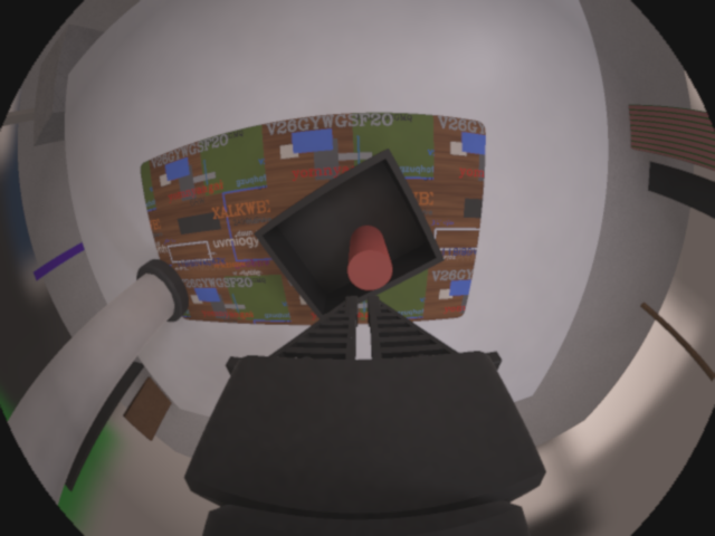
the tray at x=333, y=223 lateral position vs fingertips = Left 2.6 cm.
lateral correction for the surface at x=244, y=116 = Left.
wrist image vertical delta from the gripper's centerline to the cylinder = Up 0.9 cm.
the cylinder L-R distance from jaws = Right 0.5 cm.
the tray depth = 21.5 cm.
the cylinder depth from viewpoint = 16.3 cm.
